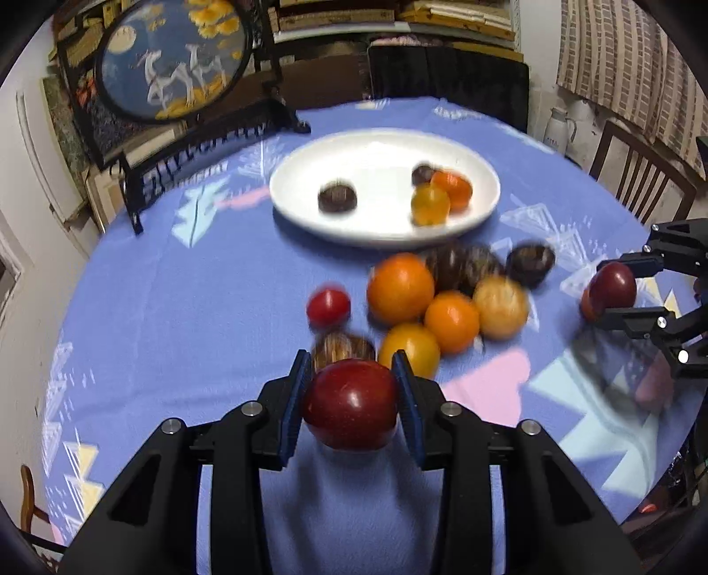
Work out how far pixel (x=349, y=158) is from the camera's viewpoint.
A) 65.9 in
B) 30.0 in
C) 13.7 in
C
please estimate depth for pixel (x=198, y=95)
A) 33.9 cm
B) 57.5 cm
A
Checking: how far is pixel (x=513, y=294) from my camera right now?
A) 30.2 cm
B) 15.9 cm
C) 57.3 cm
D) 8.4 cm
B
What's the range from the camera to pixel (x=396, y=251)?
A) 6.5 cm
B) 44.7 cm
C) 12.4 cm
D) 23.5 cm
D
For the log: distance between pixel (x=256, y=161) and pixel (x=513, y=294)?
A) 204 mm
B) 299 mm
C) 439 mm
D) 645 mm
C
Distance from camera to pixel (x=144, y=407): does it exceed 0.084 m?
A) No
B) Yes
B
